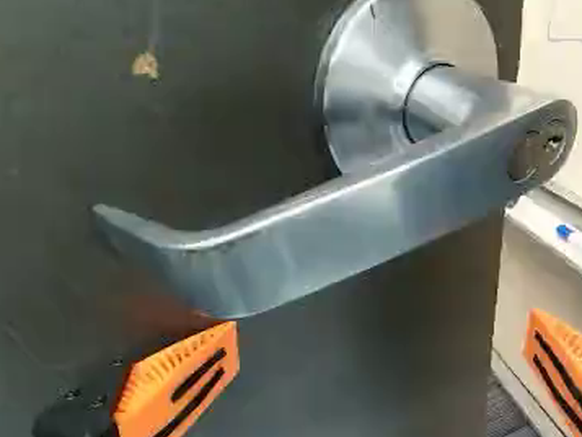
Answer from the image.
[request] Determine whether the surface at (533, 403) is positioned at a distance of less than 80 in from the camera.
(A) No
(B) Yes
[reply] B
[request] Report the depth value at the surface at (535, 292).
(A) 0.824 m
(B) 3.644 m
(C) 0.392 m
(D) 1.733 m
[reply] A
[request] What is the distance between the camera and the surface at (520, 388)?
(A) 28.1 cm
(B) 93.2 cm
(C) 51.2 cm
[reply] B
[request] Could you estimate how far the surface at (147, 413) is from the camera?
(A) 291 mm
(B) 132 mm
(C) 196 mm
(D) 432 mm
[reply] B
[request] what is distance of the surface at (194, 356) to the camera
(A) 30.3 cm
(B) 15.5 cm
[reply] B
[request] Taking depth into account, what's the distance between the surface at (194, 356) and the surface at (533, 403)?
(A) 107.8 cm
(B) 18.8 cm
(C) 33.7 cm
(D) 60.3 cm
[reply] A
